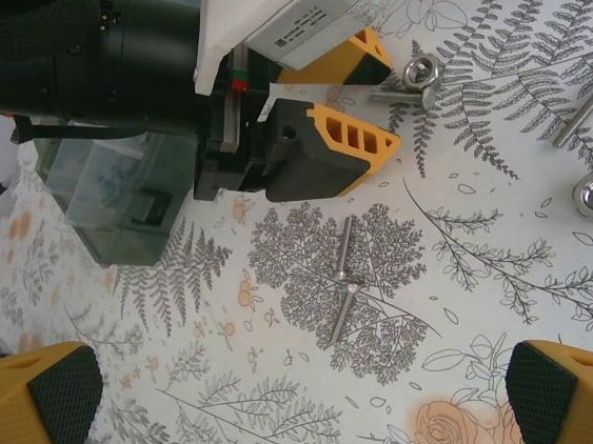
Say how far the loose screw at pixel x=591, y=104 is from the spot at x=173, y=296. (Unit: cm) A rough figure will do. Straight line: 29 centimeters.
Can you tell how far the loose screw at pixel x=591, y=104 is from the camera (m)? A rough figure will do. Roughly 0.16 meters from the viewpoint.
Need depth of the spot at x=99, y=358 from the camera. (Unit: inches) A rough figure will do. Maybe 15 inches.
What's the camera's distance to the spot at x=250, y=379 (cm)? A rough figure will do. 26 centimeters or so.
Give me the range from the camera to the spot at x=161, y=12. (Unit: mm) Somewhere near 162 millimeters.
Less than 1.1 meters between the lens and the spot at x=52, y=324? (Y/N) Y
